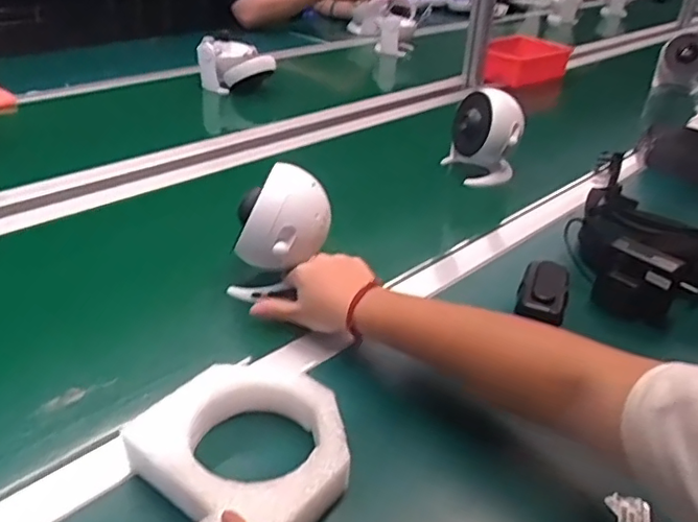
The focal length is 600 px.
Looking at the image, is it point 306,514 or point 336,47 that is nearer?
point 306,514

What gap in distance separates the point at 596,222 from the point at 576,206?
0.597ft

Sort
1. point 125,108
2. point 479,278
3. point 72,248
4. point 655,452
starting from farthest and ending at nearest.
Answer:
1. point 125,108
2. point 72,248
3. point 479,278
4. point 655,452

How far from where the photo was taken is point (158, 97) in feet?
4.213

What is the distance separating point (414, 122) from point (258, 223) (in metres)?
0.696

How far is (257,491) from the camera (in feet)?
1.344

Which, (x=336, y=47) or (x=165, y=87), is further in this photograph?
(x=336, y=47)

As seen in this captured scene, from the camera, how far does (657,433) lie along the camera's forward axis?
352 millimetres

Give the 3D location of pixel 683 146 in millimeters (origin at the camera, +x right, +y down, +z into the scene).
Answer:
(589, -201, 1056)

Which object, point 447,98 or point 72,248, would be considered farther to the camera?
point 447,98

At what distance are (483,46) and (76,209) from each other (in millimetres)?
1040

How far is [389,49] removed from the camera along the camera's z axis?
1.666m

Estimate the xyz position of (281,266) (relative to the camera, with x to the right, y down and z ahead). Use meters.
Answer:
(-0.073, 0.006, 0.651)

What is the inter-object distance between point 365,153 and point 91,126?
0.596 meters

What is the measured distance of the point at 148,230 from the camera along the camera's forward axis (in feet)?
2.909

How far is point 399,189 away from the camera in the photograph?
1.117 meters

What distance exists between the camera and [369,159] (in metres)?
1.095

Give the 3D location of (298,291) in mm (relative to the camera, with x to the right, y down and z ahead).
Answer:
(-51, 31, 603)

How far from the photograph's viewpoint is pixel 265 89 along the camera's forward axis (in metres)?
1.350

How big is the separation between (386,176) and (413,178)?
51mm

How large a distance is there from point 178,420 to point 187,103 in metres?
1.001

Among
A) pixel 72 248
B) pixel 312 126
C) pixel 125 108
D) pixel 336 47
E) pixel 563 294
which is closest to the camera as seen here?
pixel 563 294

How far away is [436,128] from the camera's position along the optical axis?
1204 mm
